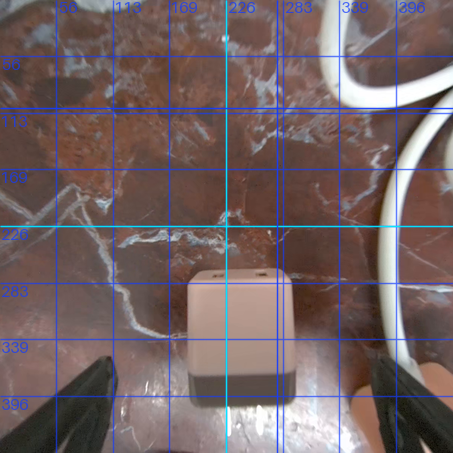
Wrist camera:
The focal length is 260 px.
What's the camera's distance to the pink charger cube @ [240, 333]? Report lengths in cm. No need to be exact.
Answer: roughly 9 centimeters
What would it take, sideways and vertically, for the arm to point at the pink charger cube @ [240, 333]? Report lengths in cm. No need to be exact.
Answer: left by 0 centimeters, then up by 1 centimeter
